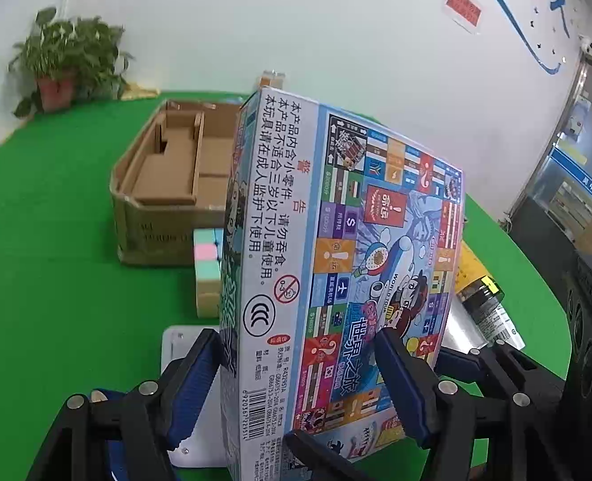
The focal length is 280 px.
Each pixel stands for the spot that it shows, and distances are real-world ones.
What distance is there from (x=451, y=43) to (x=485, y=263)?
48.77 inches

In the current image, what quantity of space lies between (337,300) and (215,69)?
3.281 ft

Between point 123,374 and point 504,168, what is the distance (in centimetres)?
229.1

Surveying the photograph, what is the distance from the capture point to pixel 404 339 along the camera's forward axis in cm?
12.4

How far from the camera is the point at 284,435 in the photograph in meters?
0.10

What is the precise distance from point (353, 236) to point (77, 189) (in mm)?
349

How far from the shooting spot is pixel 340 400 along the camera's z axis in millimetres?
112

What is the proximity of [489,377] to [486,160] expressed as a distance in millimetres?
1941

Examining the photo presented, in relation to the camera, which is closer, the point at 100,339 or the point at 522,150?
the point at 100,339

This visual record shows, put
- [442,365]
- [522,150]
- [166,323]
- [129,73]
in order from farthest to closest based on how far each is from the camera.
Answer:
[522,150] > [129,73] > [166,323] > [442,365]

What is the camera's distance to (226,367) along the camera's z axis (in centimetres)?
10.0

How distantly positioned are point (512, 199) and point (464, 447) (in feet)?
8.54

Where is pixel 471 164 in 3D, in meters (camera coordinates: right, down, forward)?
(1.132, -0.513, 1.487)

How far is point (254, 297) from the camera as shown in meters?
0.09

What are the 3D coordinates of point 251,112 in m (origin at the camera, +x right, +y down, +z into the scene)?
(-0.015, -0.044, 0.087)

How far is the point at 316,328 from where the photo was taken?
0.10m

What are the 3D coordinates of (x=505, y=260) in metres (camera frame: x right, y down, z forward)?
(0.377, 0.029, 0.393)

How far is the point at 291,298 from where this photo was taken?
0.314 feet

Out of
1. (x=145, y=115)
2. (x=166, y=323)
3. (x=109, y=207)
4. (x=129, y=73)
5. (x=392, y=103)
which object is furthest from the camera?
(x=392, y=103)

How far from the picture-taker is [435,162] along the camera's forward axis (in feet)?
0.40

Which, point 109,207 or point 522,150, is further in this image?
point 522,150

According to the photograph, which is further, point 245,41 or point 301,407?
point 245,41

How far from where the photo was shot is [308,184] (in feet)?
0.30
